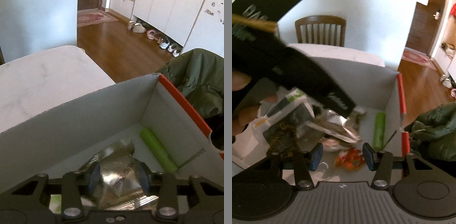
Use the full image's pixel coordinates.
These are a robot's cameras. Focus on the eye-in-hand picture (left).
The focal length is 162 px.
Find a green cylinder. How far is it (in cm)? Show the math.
Position in the image: (158, 150)
Edge pixels: (142, 128), (173, 172)
Span in pixels = sqrt((173 - 142)^2 + (172 - 128)^2) = 54 px
True span ≈ 8.2 cm
Depth = focal length * true span / span in pixels = 162 * 8.2 / 54 = 24.6 cm
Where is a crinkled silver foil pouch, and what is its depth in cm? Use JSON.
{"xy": [120, 175], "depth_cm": 19.2}
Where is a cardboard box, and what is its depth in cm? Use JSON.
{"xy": [59, 127], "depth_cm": 15.9}
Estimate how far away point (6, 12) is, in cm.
57.4
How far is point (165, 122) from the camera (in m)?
0.214
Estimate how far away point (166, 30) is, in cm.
167.0
